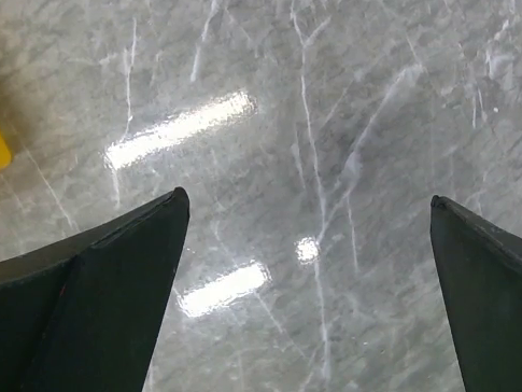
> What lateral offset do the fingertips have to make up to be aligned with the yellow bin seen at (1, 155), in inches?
8.1 in to the left
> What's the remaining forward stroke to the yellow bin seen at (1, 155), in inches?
Roughly 3.5 in
